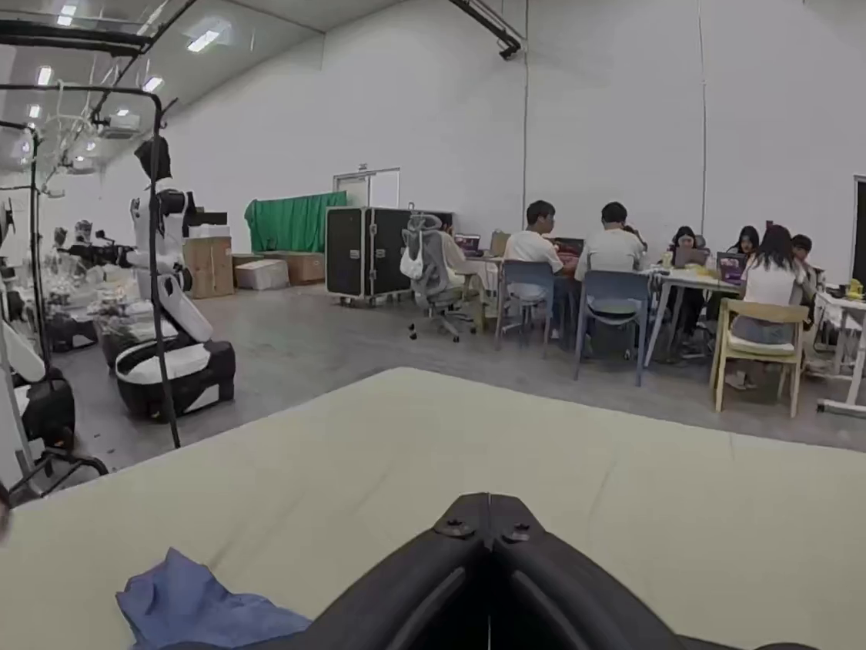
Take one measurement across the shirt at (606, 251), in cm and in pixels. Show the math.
Physical span: about 46.2 cm
Opposite edges: (580, 257), (643, 245)
Span in the image = sqrt((643 - 580)^2 + (257 - 245)^2) = 64 px
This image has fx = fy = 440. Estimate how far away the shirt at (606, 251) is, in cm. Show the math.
Distance from the camera = focal length * physical span / span in the image = 440 * 46.2 / 64 = 317.6 cm
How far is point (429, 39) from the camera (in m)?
6.64
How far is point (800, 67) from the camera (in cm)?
417.7
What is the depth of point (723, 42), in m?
4.61
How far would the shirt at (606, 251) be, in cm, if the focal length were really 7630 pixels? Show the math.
Distance from the camera = focal length * physical span / span in the image = 7630 * 46.2 / 64 = 5507.9 cm
